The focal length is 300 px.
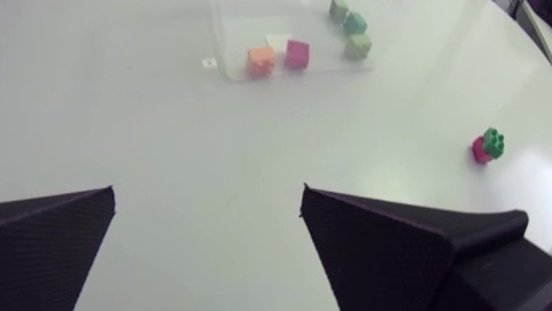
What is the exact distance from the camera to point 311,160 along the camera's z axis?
341 mm

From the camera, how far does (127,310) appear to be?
0.755 feet

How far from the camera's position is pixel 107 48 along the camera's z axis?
14.61 inches

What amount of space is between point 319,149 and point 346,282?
0.867 feet

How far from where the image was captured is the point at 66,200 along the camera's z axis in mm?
69

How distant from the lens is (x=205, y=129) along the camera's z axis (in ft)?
1.104

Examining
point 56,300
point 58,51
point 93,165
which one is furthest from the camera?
point 58,51

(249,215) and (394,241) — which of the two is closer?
(394,241)

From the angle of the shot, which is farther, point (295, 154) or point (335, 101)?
point (335, 101)

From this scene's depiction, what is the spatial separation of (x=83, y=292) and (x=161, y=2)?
0.453m

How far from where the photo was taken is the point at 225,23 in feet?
0.926

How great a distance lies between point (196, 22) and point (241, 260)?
1.147ft

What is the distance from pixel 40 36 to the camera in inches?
14.35

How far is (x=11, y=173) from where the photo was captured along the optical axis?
0.258m

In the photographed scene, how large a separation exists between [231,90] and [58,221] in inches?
12.67

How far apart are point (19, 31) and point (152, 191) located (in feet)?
1.369

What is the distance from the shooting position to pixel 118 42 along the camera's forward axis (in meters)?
0.380

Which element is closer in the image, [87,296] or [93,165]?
[87,296]

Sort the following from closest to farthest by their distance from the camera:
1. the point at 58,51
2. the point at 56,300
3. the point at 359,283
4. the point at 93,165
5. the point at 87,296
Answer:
the point at 56,300 < the point at 359,283 < the point at 87,296 < the point at 93,165 < the point at 58,51

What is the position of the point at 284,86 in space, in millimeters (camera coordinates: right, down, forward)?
(13, -88, 386)

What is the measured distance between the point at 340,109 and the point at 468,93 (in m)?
0.275

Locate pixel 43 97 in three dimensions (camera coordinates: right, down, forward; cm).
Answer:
(-30.8, -7.2, 31.4)

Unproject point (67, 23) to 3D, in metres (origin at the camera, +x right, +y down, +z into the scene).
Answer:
(-0.344, -0.219, 0.386)
